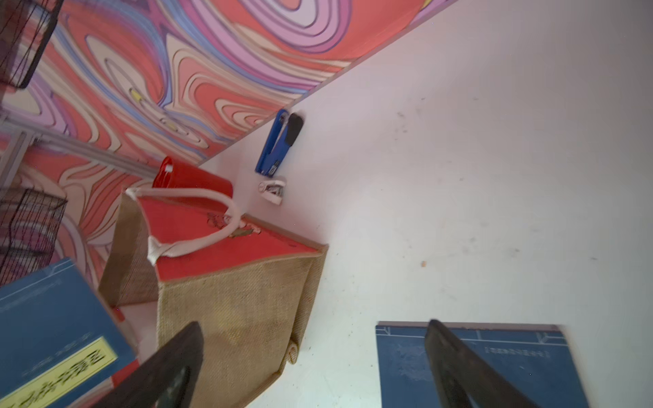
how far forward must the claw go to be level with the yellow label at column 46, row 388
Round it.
6 centimetres
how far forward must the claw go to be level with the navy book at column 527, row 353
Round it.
8 centimetres
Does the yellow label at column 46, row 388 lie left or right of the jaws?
left
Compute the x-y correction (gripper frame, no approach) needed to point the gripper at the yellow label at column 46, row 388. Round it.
left: 26 centimetres / down: 16 centimetres
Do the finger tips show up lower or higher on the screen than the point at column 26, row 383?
higher
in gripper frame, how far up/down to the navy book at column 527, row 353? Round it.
down: 14 centimetres
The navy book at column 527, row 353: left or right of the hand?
right
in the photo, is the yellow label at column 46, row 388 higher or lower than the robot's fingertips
lower
